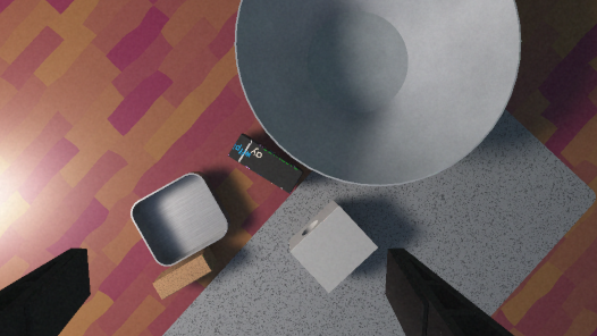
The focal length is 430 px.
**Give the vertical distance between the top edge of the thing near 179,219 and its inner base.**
2.2 cm

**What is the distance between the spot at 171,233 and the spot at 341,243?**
16.7 cm

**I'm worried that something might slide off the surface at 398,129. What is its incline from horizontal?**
53 deg

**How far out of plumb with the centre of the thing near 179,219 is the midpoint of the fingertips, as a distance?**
8.6 cm

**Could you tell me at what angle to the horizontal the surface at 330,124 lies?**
53 deg

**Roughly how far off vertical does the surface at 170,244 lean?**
90 deg

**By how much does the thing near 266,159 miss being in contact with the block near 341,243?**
3.8 cm

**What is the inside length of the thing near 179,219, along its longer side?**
7.4 cm

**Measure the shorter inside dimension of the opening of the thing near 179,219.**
6.6 cm

